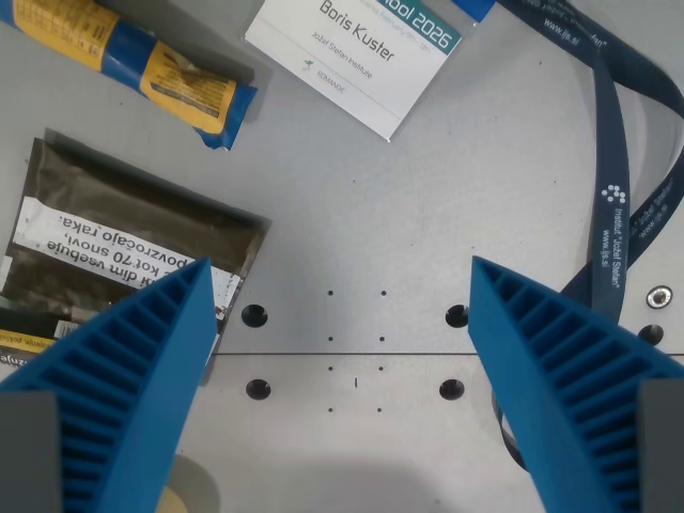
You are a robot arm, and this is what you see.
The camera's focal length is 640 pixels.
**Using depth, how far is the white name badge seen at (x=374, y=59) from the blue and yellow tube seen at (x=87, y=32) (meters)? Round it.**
0.15

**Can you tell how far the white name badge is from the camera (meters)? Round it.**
0.37

